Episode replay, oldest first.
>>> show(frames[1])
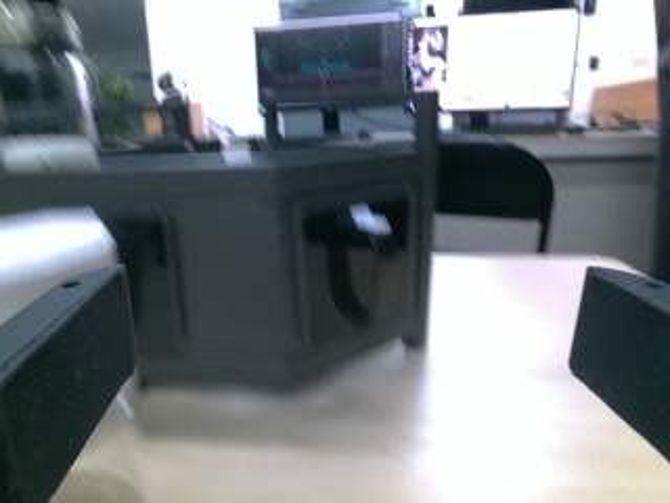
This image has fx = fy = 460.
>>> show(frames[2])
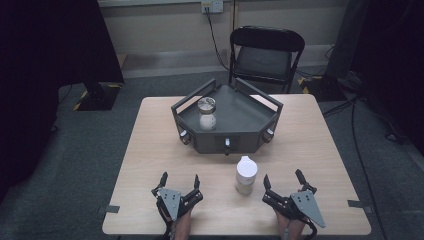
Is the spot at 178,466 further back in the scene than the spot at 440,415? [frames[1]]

No.

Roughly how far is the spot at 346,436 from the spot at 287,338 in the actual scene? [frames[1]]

They're about 4.7 cm apart.

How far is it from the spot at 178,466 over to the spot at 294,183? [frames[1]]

It's about 11.7 cm.

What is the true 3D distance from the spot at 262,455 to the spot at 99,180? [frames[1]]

Estimated: 12.9 cm.

